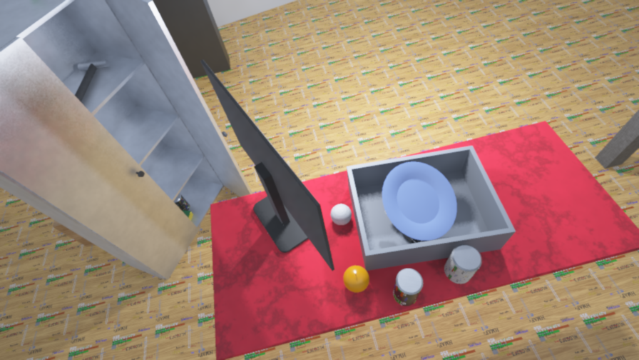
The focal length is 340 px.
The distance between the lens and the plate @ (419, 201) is 1.00 m.
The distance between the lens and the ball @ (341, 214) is 1.04 m.
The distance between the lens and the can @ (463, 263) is 0.86 m.
